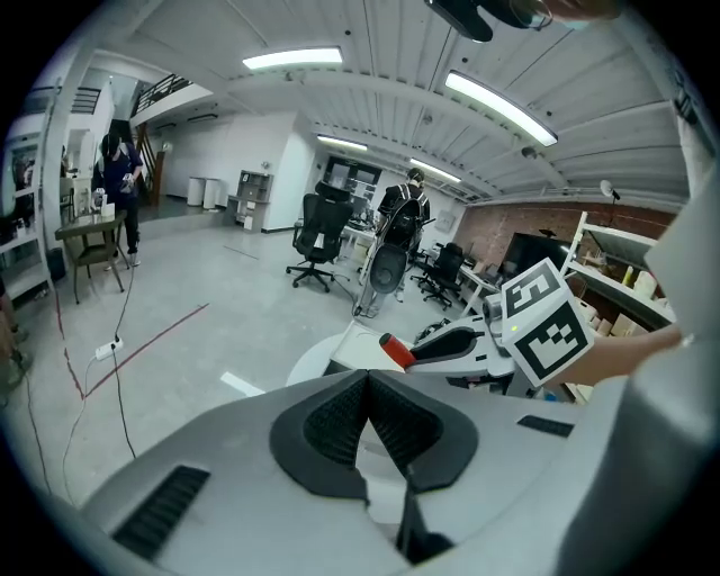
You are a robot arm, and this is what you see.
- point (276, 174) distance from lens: 111 inches
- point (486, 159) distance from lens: 88 inches
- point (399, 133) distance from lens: 103 inches
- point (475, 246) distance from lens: 144 inches
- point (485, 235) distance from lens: 133 inches
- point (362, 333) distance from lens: 17 inches
